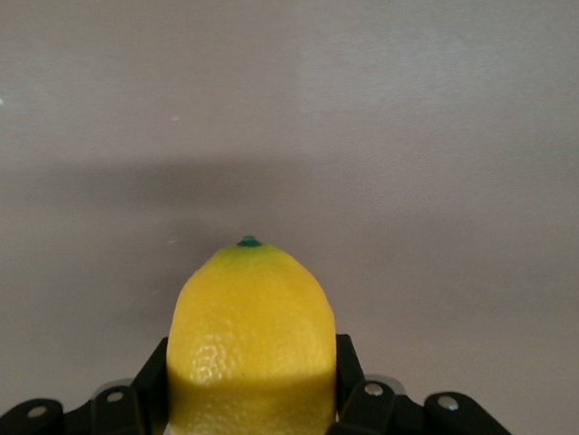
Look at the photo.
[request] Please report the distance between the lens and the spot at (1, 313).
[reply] around 28.3 centimetres
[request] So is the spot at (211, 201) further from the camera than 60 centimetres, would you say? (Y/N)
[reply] N
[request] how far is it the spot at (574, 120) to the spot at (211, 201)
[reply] around 23.3 centimetres
